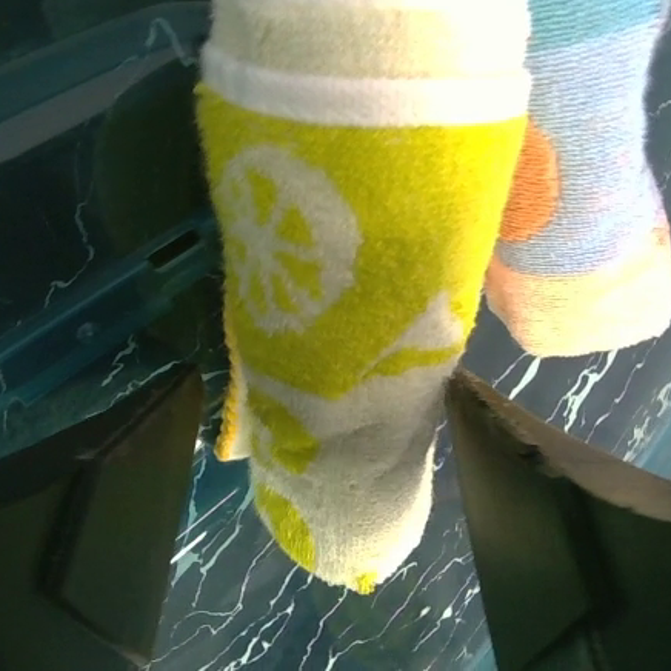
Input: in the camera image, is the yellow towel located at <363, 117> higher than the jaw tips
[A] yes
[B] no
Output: A
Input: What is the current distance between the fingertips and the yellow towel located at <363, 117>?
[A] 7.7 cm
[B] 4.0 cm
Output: A
